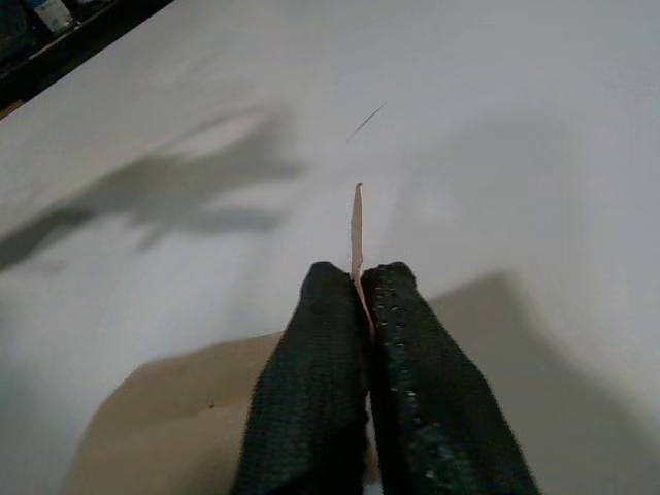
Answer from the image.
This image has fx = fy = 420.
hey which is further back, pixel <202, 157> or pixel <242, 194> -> Pixel <202, 157>.
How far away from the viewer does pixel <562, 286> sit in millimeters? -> 129 mm.
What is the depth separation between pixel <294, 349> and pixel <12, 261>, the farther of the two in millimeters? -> 238 mm.
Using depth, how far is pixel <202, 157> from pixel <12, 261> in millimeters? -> 161 mm.
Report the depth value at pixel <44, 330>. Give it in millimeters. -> 230 mm.
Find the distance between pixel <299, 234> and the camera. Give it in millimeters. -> 197 mm.
